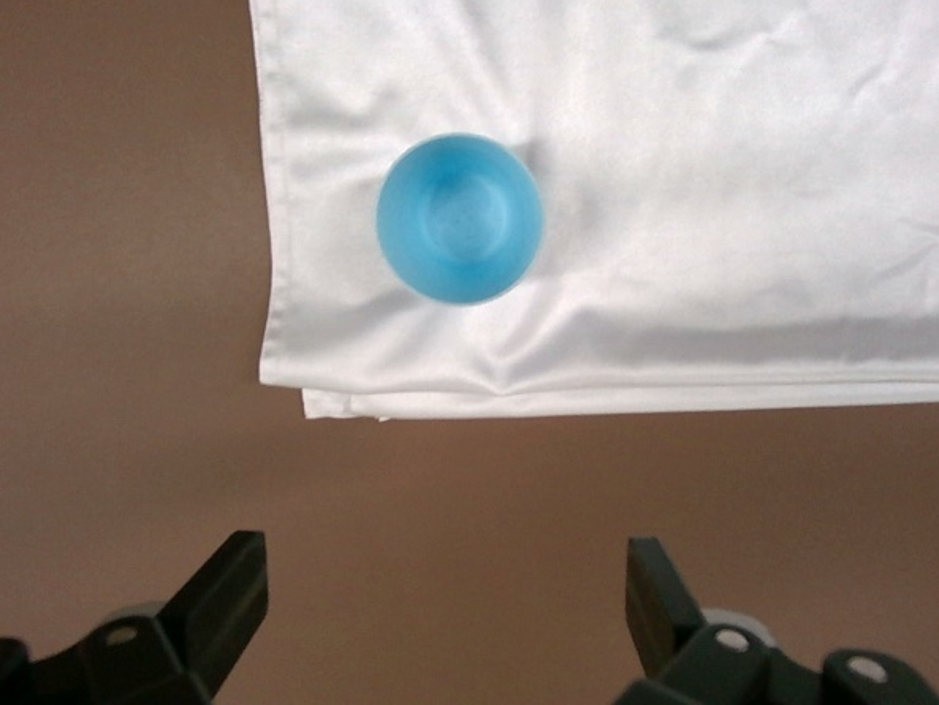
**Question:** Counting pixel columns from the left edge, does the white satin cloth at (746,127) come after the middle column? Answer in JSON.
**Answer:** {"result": "yes"}

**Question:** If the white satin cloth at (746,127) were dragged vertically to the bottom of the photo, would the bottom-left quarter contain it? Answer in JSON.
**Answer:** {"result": "no"}

